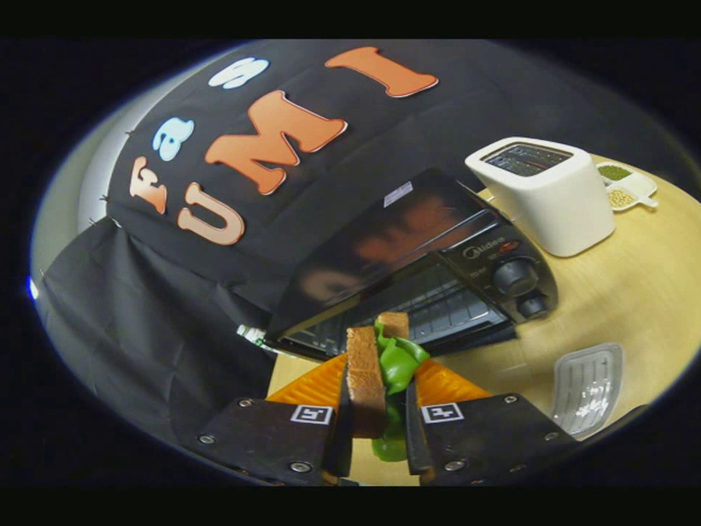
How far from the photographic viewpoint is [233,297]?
44.60 inches

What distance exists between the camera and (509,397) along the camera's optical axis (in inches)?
2.47

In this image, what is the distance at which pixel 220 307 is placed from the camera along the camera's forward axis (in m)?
1.103

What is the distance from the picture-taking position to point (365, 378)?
99mm

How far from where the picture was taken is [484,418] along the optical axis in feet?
0.181

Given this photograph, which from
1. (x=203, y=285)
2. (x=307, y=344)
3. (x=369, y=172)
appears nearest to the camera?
(x=307, y=344)

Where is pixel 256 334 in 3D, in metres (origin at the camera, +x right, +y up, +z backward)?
(-0.283, -0.236, -0.643)

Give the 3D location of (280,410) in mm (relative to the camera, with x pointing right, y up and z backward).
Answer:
(-28, -62, -70)

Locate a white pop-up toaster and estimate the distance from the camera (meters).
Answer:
(547, 193), 0.158 meters

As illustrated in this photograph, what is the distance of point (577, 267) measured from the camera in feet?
0.610

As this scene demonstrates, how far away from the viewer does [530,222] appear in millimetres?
216

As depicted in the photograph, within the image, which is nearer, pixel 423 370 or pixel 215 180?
pixel 423 370

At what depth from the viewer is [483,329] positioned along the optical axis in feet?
0.758

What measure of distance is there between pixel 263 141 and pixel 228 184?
0.214 meters

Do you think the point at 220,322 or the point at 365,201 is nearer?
the point at 365,201

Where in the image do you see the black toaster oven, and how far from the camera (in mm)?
[415,256], 169 mm

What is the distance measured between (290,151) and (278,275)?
594mm

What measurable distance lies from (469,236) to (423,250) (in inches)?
1.51

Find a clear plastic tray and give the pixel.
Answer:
(587, 387)

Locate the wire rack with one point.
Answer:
(445,310)

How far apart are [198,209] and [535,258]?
983 mm

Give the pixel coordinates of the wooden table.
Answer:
[649, 277]
